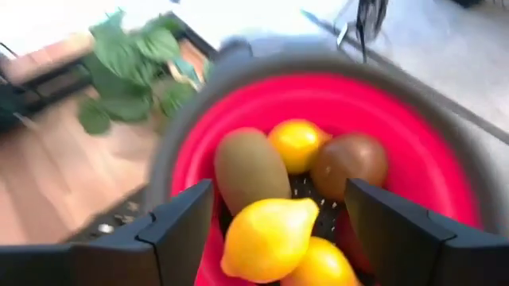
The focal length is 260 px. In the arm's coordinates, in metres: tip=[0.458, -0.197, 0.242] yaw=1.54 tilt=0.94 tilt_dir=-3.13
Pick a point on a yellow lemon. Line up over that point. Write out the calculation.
Yellow lemon: at (266, 237)
Where the gripper would land: (282, 214)
Gap right in the picture ~ -0.009 m
Gap up in the picture ~ -0.012 m
Picture right, in the arm's axes = (cos(yaw), sin(yaw)) = (cos(1.54), sin(1.54)) = (0.031, 1.000)
Picture up, in the arm's axes = (-sin(yaw), cos(yaw)) = (-1.000, 0.031)
Move = gap right * picture right + gap up * picture up = -0.009 * (0.031, 1.000) + (-0.012) * (-1.000, 0.031) = (0.012, -0.009) m
Goal = tip + move = (0.458, -0.197) + (0.012, -0.009) = (0.470, -0.206) m
Distance to move = sqrt(0.012**2 + (-0.009)**2) = 0.015 m
Lined up to begin with (within 0.02 m)? 0.015 < 0.02, so yes
